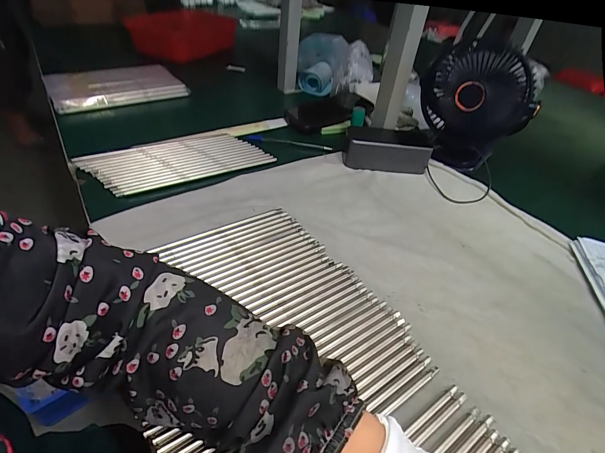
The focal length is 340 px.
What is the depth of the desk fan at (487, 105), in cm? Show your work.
Edges: (473, 38), (473, 171)
Actual size ≈ 21.1 cm
Apparent size = 171 − 38 = 133 px
Distance = focal length × actual size ÷ apparent size = 340 × 21.1 ÷ 133 = 53.9 cm
